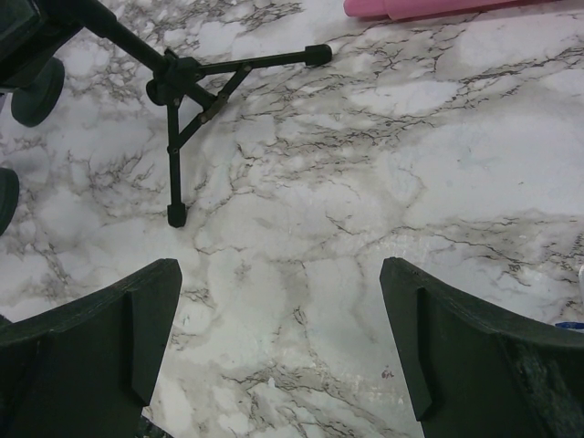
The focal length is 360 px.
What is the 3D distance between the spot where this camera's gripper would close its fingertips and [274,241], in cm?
12.8

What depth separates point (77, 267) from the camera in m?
0.391

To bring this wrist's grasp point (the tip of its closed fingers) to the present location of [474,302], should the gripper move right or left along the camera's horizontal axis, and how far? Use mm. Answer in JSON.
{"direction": "right", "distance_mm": 53}

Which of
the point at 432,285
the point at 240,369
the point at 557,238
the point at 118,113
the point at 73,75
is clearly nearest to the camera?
the point at 432,285

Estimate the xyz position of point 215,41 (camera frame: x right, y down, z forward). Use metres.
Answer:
(-0.080, -0.184, 0.364)

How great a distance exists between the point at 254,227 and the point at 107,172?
222 millimetres

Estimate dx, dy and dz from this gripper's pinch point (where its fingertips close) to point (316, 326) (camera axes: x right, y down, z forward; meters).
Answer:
(0.021, 0.053, 0.097)

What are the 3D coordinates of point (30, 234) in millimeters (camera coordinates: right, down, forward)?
(-339, 17, 455)

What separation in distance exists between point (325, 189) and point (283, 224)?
0.042m

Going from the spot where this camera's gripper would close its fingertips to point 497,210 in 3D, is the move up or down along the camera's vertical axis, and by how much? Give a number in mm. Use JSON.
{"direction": "up", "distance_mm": 26}

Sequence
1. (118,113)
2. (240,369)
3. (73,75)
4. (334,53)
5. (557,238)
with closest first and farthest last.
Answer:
(557,238), (240,369), (334,53), (118,113), (73,75)

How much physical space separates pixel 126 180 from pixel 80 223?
8.2 centimetres

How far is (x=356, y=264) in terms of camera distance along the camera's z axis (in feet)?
0.795

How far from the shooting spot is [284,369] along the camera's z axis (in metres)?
0.250

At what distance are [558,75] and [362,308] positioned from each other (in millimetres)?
183

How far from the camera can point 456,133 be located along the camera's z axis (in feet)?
0.754

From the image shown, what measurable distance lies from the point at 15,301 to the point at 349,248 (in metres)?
0.433

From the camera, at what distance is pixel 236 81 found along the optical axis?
30.4cm

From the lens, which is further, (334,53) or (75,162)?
(75,162)

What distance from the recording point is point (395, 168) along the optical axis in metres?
0.244

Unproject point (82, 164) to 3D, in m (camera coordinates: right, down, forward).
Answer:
(-0.257, -0.068, 0.431)

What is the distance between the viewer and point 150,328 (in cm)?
11.9

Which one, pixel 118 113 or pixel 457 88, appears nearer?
pixel 457 88

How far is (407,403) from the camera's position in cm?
20.9

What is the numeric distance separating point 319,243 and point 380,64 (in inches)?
5.58

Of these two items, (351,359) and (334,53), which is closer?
(351,359)

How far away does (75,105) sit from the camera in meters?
0.472
